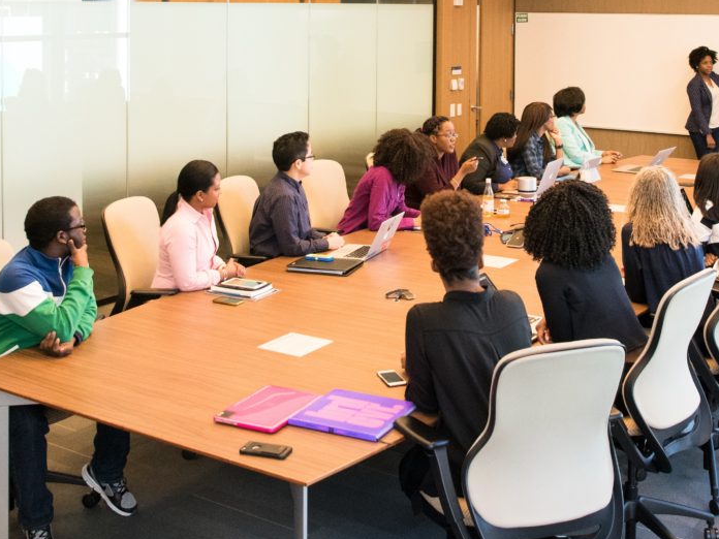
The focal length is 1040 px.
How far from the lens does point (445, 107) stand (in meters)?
10.4

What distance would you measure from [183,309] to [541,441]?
1960 millimetres

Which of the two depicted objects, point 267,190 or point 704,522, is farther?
point 267,190

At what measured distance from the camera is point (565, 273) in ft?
11.8

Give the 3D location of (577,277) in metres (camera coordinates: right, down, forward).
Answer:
(0.76, 0.03, 3.57)

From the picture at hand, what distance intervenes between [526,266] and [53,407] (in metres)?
2.50

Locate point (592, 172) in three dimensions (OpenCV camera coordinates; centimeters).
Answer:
(168, -70, 743)

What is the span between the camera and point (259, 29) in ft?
25.5

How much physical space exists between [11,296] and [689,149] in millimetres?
8474

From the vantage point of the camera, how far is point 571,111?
8119 mm

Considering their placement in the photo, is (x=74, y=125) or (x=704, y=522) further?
(x=74, y=125)

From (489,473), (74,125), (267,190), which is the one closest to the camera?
(489,473)

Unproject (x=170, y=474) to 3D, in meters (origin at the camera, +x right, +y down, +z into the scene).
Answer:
(-0.78, 0.85, 4.35)

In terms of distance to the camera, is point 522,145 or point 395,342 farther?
point 522,145

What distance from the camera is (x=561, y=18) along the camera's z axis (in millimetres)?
11141

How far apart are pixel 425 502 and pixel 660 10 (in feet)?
28.4

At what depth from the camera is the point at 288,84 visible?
8.20 m

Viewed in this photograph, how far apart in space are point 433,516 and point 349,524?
92cm

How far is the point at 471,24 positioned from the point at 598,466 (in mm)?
8385

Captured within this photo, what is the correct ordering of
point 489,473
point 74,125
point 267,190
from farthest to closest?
point 74,125 > point 267,190 > point 489,473

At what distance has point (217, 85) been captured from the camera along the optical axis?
748cm

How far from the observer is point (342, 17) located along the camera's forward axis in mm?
8758

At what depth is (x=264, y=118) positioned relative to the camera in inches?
315
